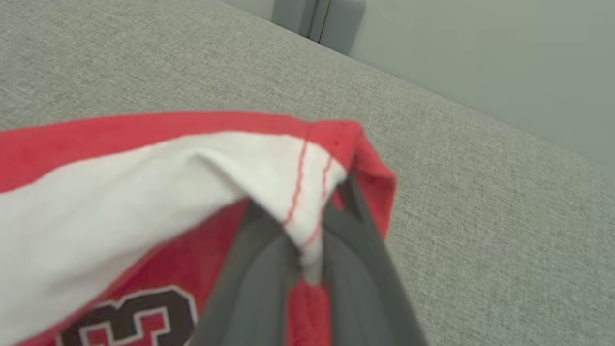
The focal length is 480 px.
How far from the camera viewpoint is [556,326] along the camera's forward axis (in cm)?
20.9

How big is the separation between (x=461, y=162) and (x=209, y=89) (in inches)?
5.34

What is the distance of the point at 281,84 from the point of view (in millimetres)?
257

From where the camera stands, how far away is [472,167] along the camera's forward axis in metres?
0.253

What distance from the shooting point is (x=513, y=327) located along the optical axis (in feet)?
0.671

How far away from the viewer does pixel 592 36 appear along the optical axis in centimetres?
47.4

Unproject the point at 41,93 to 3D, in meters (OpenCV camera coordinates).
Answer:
(-0.124, -0.037, 0.216)

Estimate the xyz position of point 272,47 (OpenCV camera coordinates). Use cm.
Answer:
(-2.0, -7.3, 27.4)

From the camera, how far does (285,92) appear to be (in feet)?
0.836

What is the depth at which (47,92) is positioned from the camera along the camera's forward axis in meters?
0.218

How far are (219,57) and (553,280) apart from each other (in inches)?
7.70

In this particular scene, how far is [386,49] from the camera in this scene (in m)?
0.579

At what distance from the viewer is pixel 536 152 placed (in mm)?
274

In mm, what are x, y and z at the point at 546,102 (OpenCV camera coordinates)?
(272, -81, 546)

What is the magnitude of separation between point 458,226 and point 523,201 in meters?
0.045
